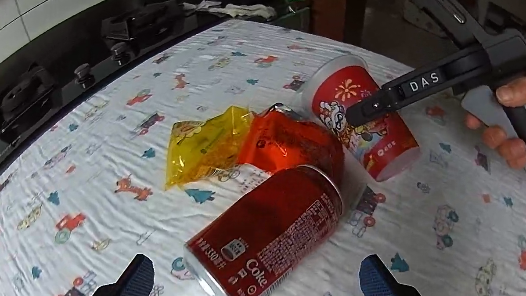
Q1. In image terms, which way, left or right, should the gripper shift to go from the red printed paper cup at (x=385, y=147) over to the crushed red Coke can at (x=246, y=252)? Answer in JSON.
A1. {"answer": "left"}

Q2. For an observer opposite the camera and looking at it, does the crushed red Coke can at (x=246, y=252) appear to the right of the red printed paper cup at (x=385, y=147)? Answer in JSON.
A2. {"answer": "yes"}

